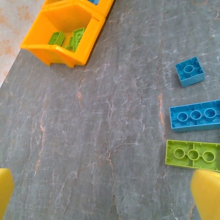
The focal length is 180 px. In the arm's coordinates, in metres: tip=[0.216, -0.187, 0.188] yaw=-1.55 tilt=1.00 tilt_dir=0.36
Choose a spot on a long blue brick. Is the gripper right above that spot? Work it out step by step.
Long blue brick: at (198, 116)
Going straight down, the gripper lands at: (168, 190)
Gap right in the picture ≈ 0.057 m
Gap up in the picture ≈ 0.088 m
Picture right, in the arm's axes = (cos(yaw), sin(yaw)) = (cos(-1.55), sin(-1.55)) = (0.021, -1.000)
Picture up, in the arm's axes = (-sin(yaw), cos(yaw)) = (1.000, 0.021)
Move = gap right · picture right + gap up · picture up = 0.057 · (0.021, -1.000) + 0.088 · (1.000, 0.021) = (0.089, -0.055) m
Goal = tip + move = (0.216, -0.187) + (0.089, -0.055) = (0.305, -0.242) m
Distance to move = √(0.089² + (-0.055)²) = 0.105 m
Lined up (within 0.02 m)? 0.105 ≥ 0.02, so no
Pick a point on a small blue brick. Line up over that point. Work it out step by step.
Small blue brick: at (189, 72)
Going straight down, the gripper lands at: (168, 190)
Gap right in the picture ≈ 0.061 m
Gap up in the picture ≈ 0.153 m
Picture right, in the arm's axes = (cos(yaw), sin(yaw)) = (cos(-1.55), sin(-1.55)) = (0.021, -1.000)
Picture up, in the arm's axes = (-sin(yaw), cos(yaw)) = (1.000, 0.021)
Move = gap right · picture right + gap up · picture up = 0.061 · (0.021, -1.000) + 0.153 · (1.000, 0.021) = (0.154, -0.058) m
Goal = tip + move = (0.216, -0.187) + (0.154, -0.058) = (0.370, -0.245) m
Distance to move = √(0.154² + (-0.058)²) = 0.165 m
Lined up already (within 0.02 m)? 0.165 ≥ 0.02, so no
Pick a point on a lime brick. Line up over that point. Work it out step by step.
Lime brick: at (195, 155)
Going straight down, the gripper lands at: (168, 190)
Gap right in the picture ≈ 0.043 m
Gap up in the picture ≈ 0.038 m
Picture right, in the arm's axes = (cos(yaw), sin(yaw)) = (cos(-1.55), sin(-1.55)) = (0.021, -1.000)
Picture up, in the arm's axes = (-sin(yaw), cos(yaw)) = (1.000, 0.021)
Move = gap right · picture right + gap up · picture up = 0.043 · (0.021, -1.000) + 0.038 · (1.000, 0.021) = (0.039, -0.042) m
Goal = tip + move = (0.216, -0.187) + (0.039, -0.042) = (0.255, -0.229) m
Distance to move = √(0.039² + (-0.042)²) = 0.057 m
Lined up already (within 0.02 m)? 0.057 ≥ 0.02, so no
